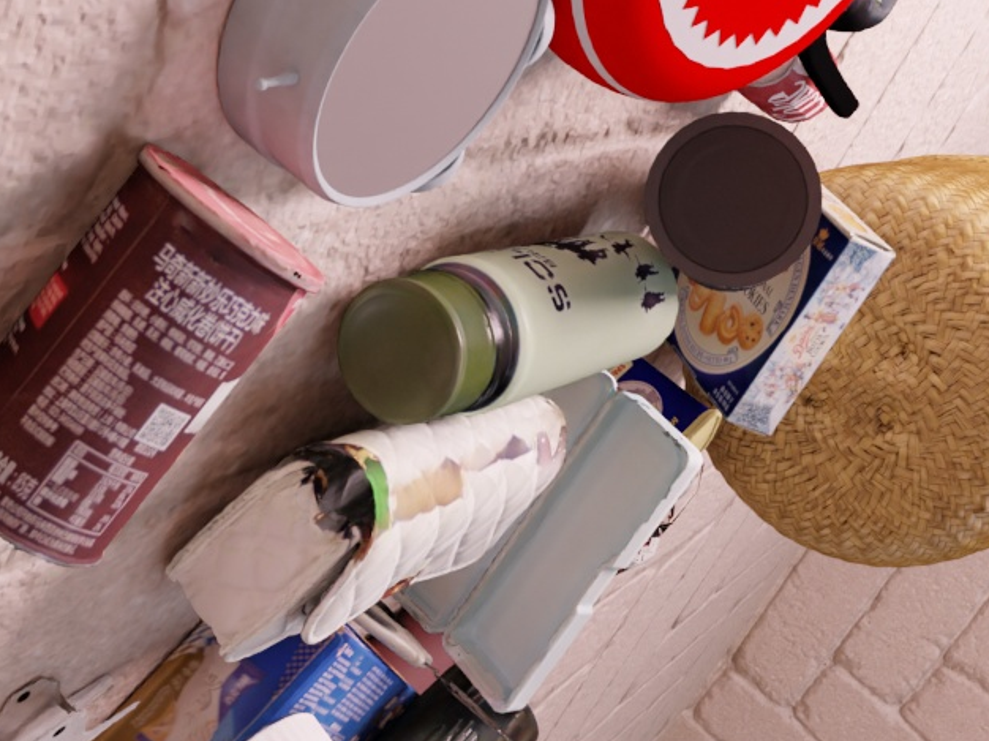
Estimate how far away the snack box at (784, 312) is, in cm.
95.1
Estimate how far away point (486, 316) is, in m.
0.686
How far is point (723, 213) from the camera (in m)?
0.749
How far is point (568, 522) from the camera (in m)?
0.832
